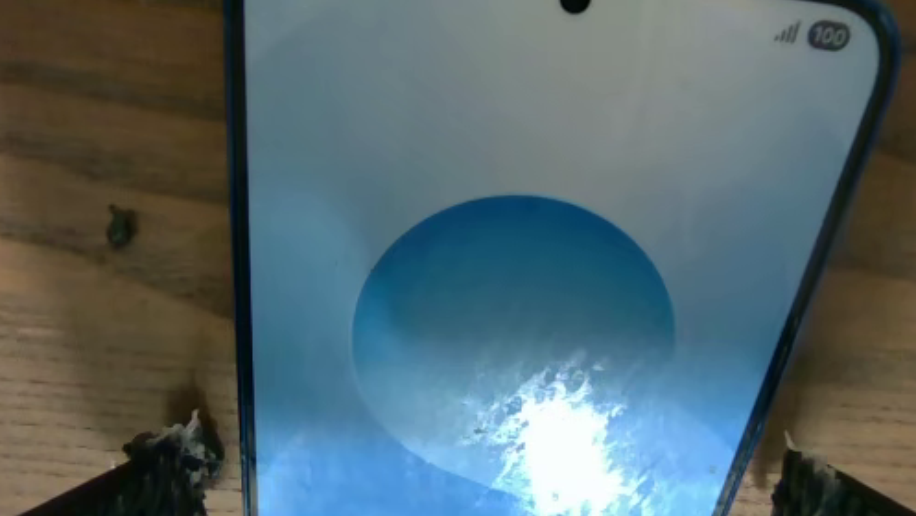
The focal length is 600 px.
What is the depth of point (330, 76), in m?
0.072
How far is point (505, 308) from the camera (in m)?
0.083
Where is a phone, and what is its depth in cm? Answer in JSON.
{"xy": [551, 129], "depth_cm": 7.4}
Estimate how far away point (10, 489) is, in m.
0.104
